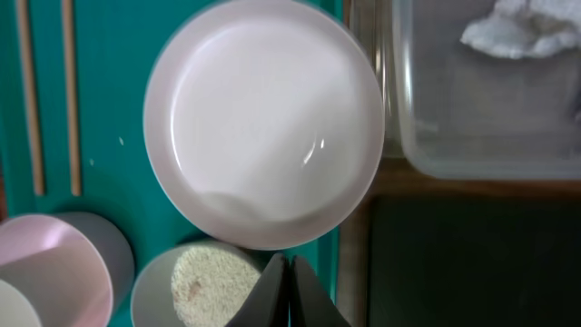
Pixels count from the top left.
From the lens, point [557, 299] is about 23.2 centimetres away.
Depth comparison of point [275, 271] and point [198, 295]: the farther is point [198, 295].
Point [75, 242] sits 25.1 centimetres from the camera.
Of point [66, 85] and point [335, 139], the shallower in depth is point [335, 139].
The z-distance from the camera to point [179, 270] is 26.1 centimetres.
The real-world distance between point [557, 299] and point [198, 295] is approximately 29.8 centimetres.
